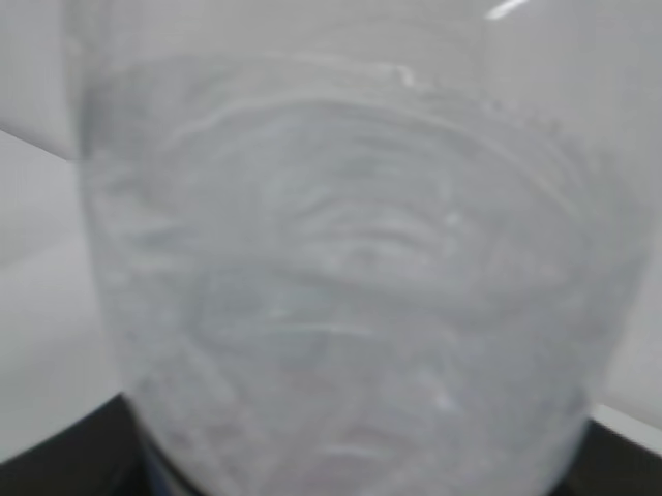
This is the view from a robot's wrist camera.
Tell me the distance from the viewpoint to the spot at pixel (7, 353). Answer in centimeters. 35.4 cm
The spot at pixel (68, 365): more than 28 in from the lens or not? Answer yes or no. no
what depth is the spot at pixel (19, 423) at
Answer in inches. 12.2 in
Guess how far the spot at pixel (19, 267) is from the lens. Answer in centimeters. 43.9 cm
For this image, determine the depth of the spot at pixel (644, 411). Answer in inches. 14.7 in
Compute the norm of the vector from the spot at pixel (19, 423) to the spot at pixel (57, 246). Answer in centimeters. 20.1 cm
